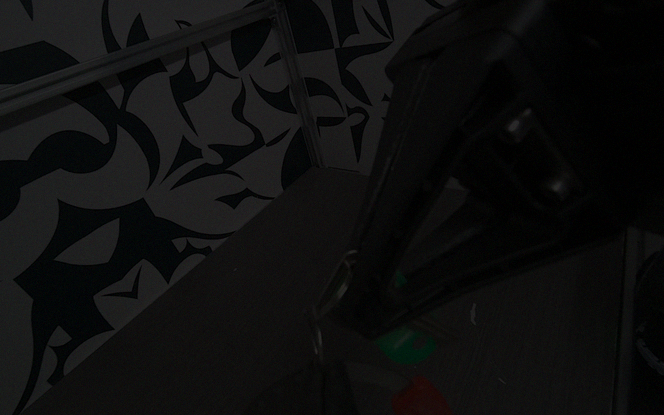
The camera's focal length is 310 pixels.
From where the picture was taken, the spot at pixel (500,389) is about 37.2 cm away.
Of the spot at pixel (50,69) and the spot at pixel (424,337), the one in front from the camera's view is the spot at pixel (424,337).
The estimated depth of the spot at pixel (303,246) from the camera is 66.8 cm.
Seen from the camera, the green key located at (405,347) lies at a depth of 11.2 cm.
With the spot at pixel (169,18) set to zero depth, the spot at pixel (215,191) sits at 14.6 cm.
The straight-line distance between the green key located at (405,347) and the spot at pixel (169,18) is 73.4 cm.
